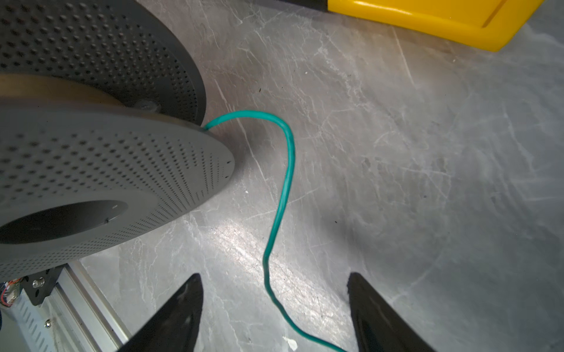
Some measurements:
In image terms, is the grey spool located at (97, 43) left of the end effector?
Yes
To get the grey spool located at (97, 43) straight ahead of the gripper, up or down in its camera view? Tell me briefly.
Needs to go up.
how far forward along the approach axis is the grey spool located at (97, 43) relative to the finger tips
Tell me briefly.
About 0.051 m along the axis.
